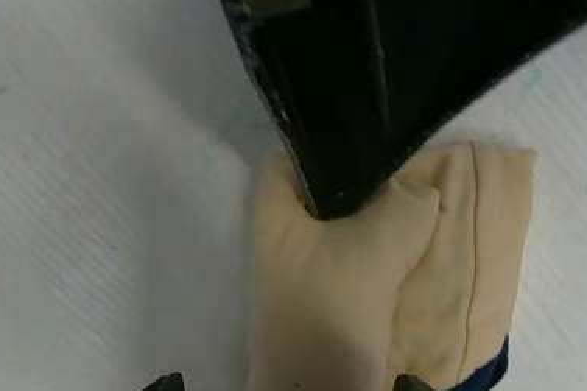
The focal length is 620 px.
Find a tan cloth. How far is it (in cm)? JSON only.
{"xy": [385, 292], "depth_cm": 16.9}
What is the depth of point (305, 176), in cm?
15.0
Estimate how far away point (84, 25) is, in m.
0.171
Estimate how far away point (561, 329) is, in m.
0.203
